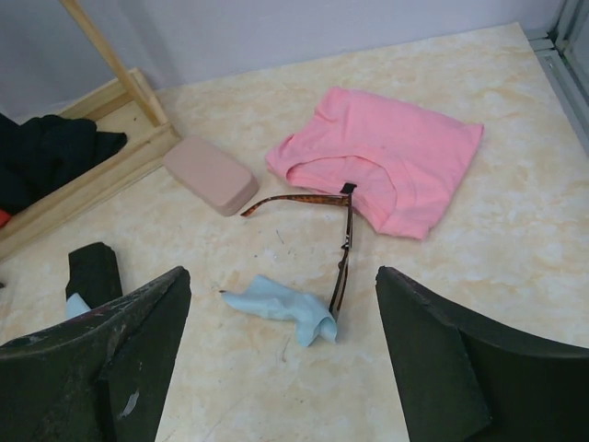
Can you tell how far pixel (123, 195) is from the camera?
Answer: 0.577 m
What distance is there between pixel (28, 228) and pixel (404, 154)?
Answer: 0.561 m
Work out how far pixel (579, 188) is from pixel (123, 195).
Answer: 0.621 m
Which sits closer to the camera, pixel (256, 66) or pixel (174, 208), in this frame?
Answer: Pixel (174, 208)
Depth to pixel (579, 188), please.
Answer: 0.402 m
Please report the distance between the lens and pixel (404, 154).
Answer: 0.459 m
